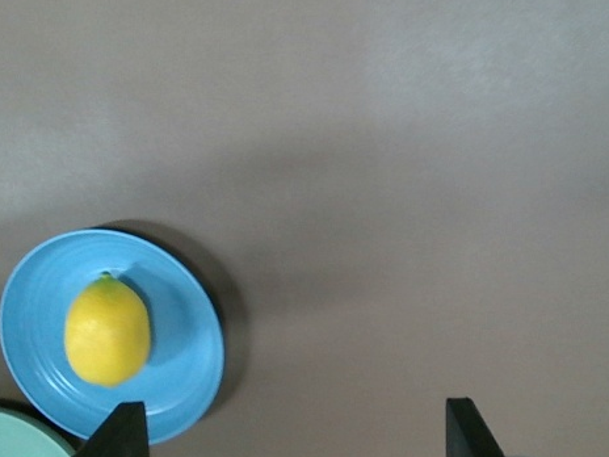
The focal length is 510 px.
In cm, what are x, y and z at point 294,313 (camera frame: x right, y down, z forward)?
(-0.8, 7.1, 43.2)

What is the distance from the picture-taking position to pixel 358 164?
394 millimetres

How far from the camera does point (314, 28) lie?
0.377m

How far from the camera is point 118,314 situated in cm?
40.0

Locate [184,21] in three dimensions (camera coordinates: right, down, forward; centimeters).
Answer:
(-9.2, -15.9, 39.1)

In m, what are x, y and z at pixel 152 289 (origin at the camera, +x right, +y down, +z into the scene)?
(-0.128, 0.052, 0.440)

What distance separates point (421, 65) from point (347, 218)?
5.12 inches

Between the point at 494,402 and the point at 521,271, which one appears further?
the point at 494,402

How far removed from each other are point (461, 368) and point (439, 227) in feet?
0.402

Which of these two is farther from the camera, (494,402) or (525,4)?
(494,402)

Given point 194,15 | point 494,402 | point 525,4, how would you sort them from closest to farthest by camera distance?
point 525,4 → point 194,15 → point 494,402

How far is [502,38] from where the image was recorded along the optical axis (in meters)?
0.357

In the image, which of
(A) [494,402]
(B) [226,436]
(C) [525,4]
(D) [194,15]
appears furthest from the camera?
(B) [226,436]

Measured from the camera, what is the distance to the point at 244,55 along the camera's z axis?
38.9 cm

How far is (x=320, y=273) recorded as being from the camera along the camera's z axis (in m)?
0.420

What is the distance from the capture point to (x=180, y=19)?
15.39 inches

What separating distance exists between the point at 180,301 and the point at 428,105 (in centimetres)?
25.7

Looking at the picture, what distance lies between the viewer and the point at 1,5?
1.349ft

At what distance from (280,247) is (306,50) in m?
0.156

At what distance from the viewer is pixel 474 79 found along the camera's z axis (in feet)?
1.202

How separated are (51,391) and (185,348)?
0.133 m

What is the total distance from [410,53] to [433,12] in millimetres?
33

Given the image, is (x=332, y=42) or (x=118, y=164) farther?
(x=118, y=164)
